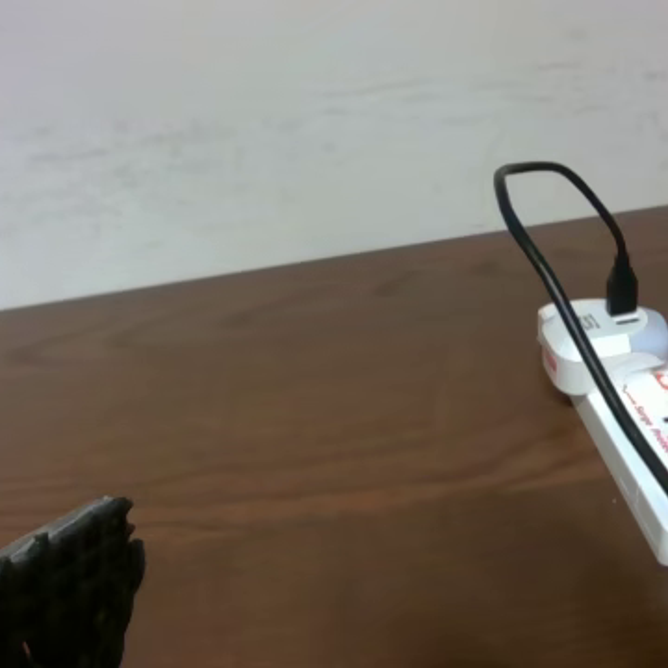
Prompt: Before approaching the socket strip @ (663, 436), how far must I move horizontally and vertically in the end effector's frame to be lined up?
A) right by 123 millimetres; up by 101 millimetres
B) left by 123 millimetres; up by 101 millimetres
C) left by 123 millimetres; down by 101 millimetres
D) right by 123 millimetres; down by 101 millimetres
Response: D

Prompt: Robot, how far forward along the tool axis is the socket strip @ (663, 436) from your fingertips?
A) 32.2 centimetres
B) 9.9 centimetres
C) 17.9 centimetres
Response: C

